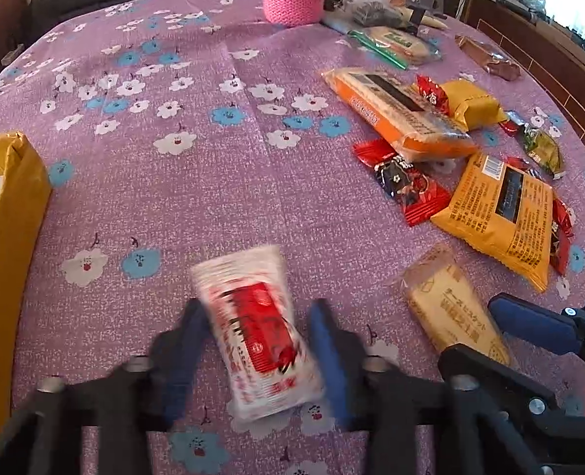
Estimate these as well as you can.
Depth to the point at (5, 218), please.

0.097 m

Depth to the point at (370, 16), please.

0.309 m

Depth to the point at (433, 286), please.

0.131 m

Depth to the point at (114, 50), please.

0.216 m

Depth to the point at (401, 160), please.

0.170 m

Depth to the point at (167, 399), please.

0.065 m

